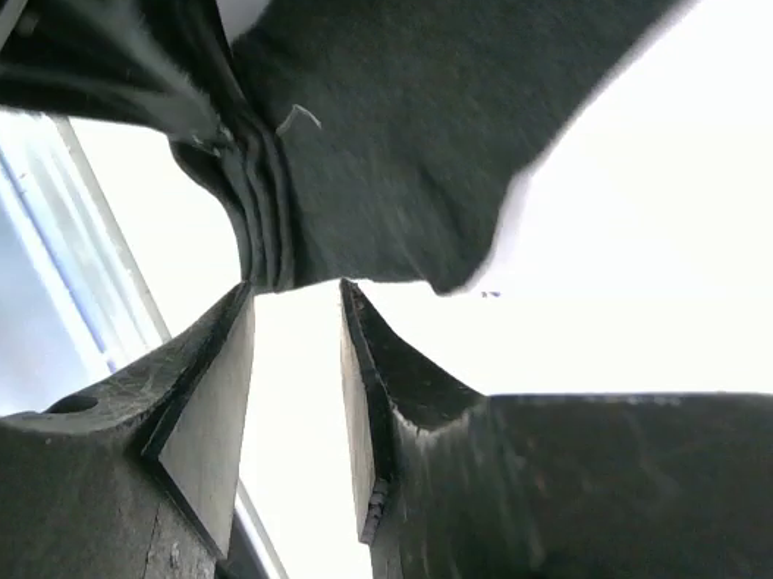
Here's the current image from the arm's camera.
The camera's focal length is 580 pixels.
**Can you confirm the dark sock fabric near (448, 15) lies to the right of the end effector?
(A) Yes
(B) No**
A

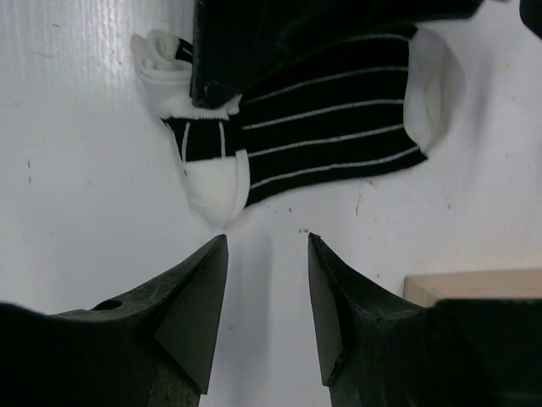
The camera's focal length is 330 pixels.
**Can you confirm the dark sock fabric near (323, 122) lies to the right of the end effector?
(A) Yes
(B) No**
A

